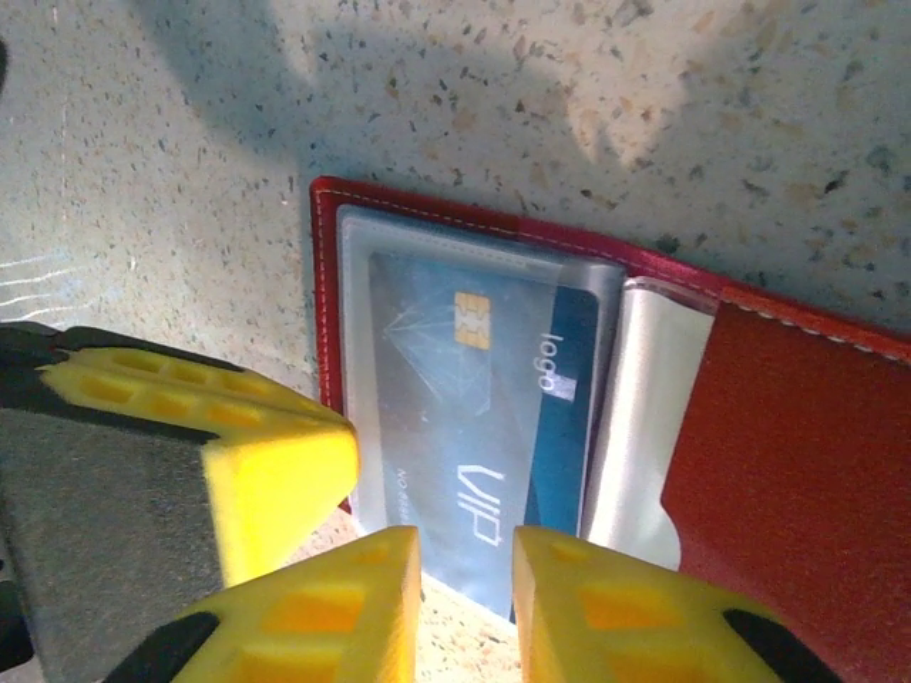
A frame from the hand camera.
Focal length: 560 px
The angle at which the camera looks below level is 46°.
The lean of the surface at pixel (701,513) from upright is 88°.
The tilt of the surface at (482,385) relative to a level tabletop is 3°.
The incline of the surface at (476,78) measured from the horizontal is 0°.
